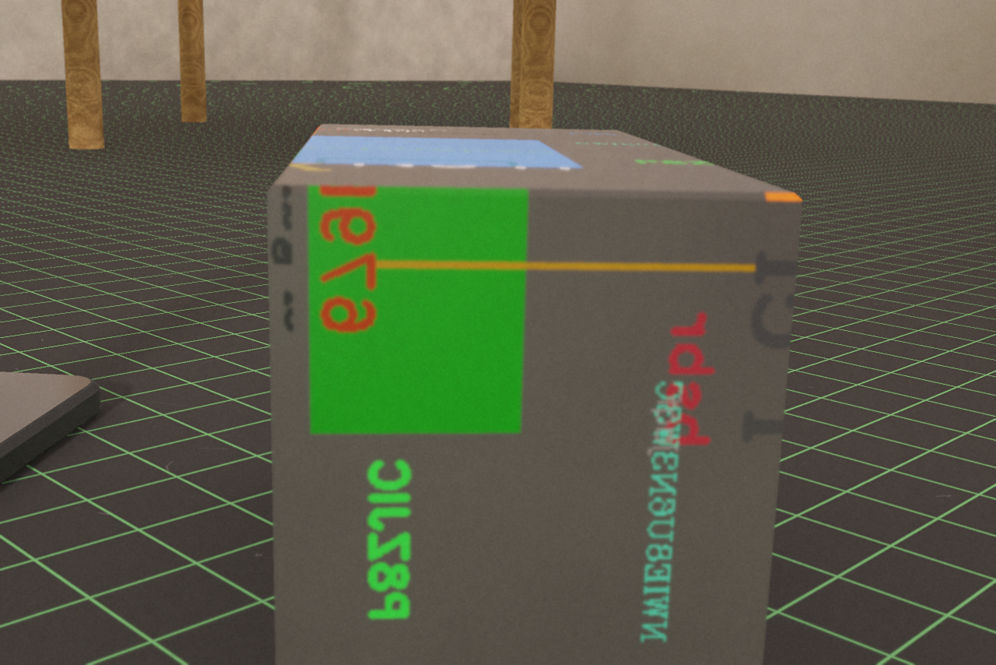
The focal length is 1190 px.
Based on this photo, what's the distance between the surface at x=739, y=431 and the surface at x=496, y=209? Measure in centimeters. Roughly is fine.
Estimated: 4 centimetres.
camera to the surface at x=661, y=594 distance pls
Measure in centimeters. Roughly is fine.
The surface at x=661, y=594 sits about 15 centimetres away.
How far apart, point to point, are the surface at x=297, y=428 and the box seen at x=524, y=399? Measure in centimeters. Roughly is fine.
Roughly 3 centimetres in a straight line.
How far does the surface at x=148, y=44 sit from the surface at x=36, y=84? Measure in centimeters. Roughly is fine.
The distance is about 47 centimetres.
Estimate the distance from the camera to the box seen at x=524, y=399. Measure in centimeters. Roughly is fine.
Somewhere near 14 centimetres.
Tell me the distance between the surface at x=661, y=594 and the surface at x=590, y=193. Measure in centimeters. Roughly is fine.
Close to 5 centimetres.
